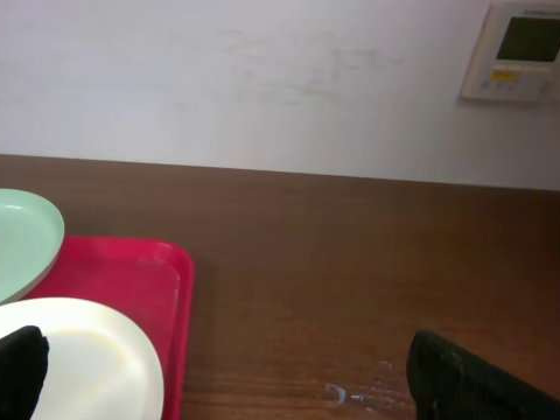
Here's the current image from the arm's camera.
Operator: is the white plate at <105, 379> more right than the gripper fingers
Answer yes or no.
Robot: no
